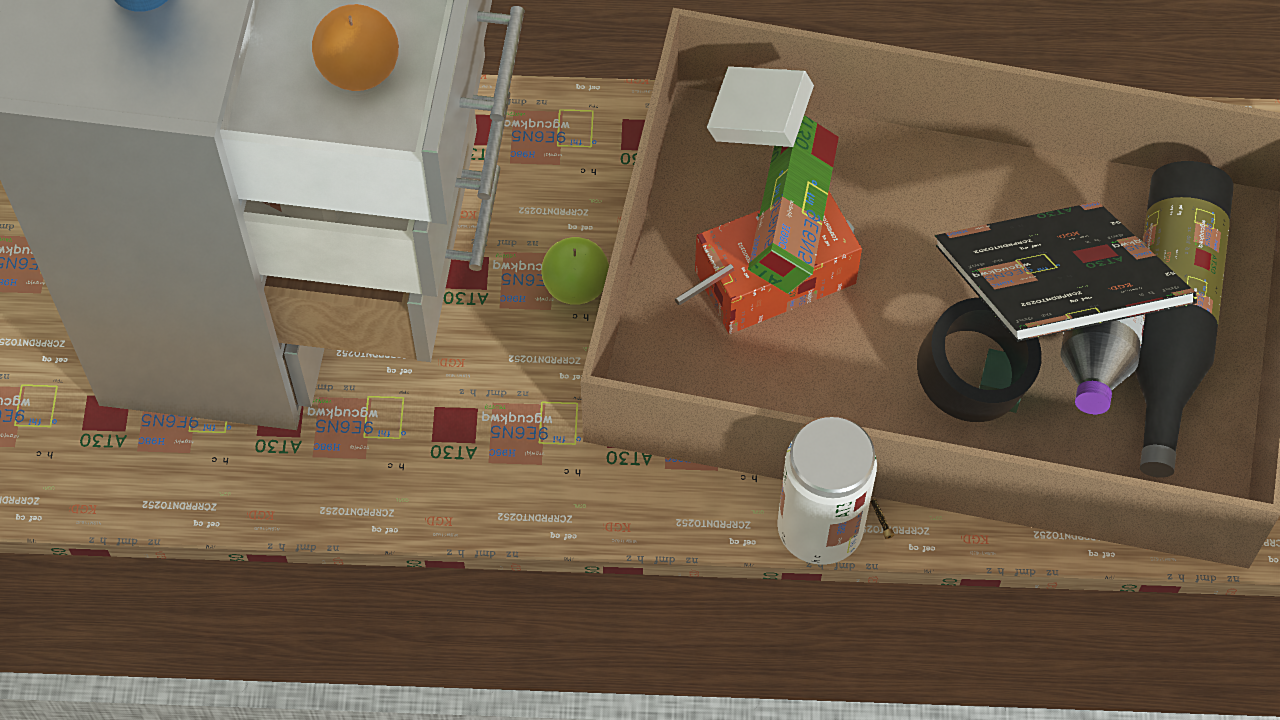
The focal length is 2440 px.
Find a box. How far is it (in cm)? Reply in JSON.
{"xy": [794, 208], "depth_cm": 218.1}
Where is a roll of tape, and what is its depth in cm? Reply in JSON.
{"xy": [955, 389], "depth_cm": 211.6}
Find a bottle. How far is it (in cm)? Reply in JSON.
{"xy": [1189, 331], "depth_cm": 216.6}
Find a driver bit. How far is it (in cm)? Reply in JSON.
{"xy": [704, 284], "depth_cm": 218.6}
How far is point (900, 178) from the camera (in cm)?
232.7
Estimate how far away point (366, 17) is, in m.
1.889
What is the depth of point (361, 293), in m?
2.118
